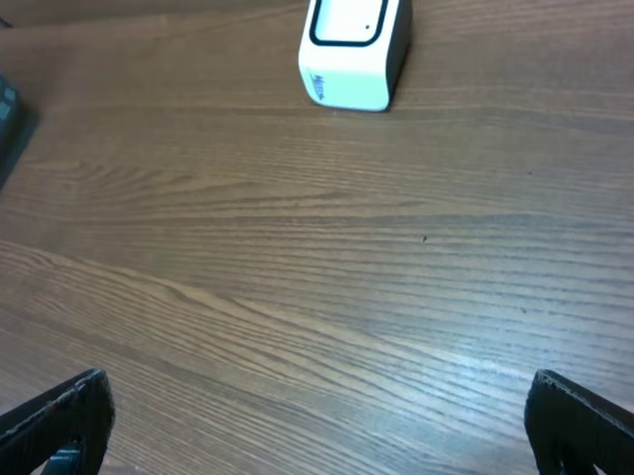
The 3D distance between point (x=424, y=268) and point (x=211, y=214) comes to 8.8 in.
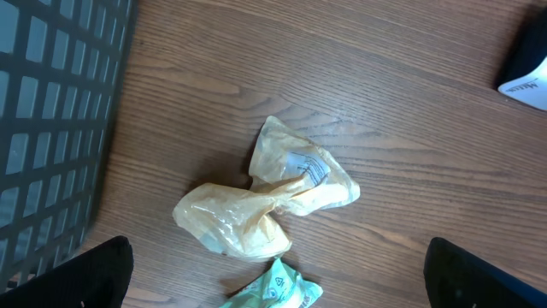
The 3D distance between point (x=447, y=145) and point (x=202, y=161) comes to 12.5 in.
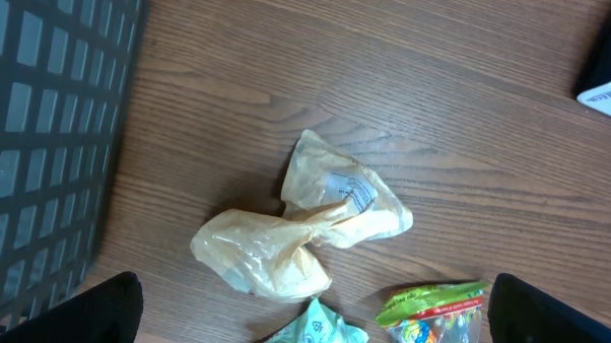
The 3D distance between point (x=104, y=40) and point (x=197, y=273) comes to 9.3 in.
